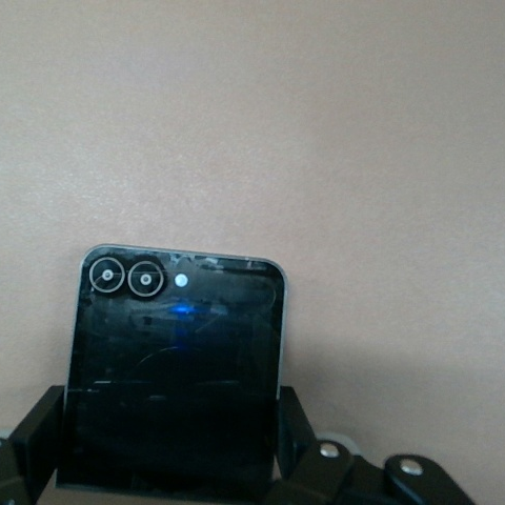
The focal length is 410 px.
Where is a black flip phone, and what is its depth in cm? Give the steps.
Position in the image: (172, 391)
Edge pixels: (71, 364), (278, 383)
Size in the image = sqrt((278 - 71)^2 + (383 - 364)^2) = 208 px
Real size ≈ 7.1 cm
Depth = focal length * real size / size in the image = 410 * 7.1 / 208 = 14.0 cm
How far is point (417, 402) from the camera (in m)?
0.152
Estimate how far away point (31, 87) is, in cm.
16.2
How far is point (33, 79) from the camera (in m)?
0.163
